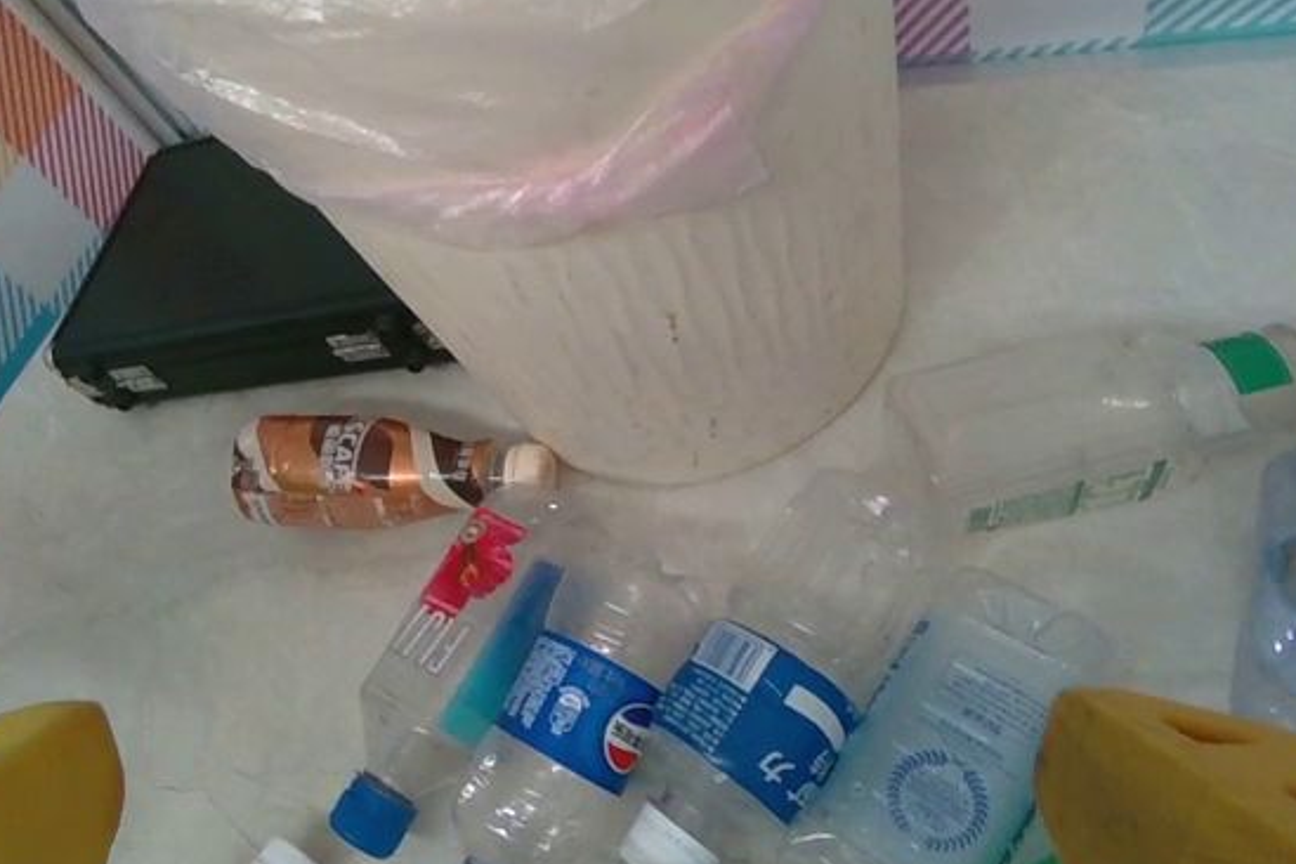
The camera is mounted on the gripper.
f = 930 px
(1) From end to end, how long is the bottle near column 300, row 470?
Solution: roughly 16.7 cm
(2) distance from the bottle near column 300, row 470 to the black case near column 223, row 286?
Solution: roughly 16.7 cm
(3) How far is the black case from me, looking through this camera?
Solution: roughly 56.5 cm
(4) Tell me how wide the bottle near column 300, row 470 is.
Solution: roughly 5.2 cm
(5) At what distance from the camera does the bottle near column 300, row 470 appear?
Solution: roughly 46.0 cm
